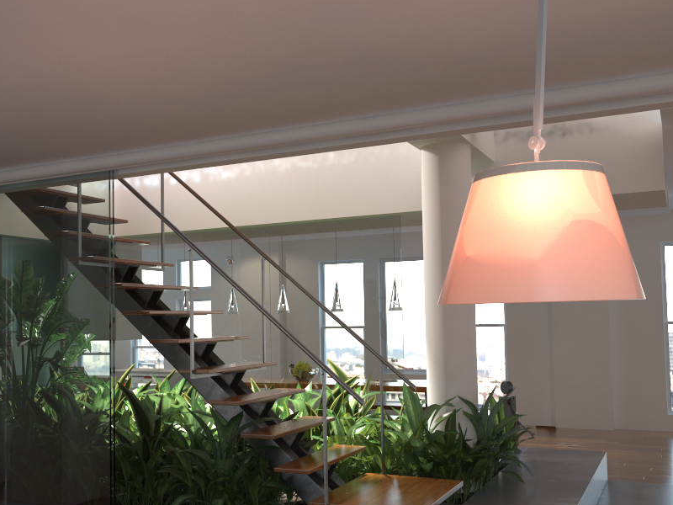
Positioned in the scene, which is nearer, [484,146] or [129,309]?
[129,309]

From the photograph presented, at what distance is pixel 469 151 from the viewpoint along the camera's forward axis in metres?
4.96

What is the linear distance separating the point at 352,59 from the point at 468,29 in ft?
1.41

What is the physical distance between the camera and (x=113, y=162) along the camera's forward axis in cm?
393

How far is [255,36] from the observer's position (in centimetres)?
239

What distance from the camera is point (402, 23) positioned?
233 cm

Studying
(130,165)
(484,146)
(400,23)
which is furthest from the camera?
(484,146)

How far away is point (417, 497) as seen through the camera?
148 inches

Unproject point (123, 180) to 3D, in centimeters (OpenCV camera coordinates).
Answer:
(-124, -42, 431)

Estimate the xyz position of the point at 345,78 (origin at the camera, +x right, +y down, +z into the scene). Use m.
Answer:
(0.03, -0.65, 2.83)

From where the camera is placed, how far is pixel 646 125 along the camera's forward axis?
16.9 ft

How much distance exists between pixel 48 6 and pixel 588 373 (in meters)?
8.72

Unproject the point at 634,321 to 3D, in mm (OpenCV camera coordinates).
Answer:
(3744, 876, 9477)

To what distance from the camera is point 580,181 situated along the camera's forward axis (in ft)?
4.13

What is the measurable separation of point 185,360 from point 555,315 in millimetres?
6557

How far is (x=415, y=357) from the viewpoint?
10.7 meters

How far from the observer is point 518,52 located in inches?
103

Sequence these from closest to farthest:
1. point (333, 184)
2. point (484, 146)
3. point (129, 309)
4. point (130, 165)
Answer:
1. point (130, 165)
2. point (129, 309)
3. point (484, 146)
4. point (333, 184)

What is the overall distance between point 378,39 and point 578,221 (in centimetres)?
140

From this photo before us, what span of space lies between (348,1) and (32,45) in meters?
1.05

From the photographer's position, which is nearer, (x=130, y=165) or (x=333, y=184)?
(x=130, y=165)

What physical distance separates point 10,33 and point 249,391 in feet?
8.71

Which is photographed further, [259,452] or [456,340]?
[456,340]
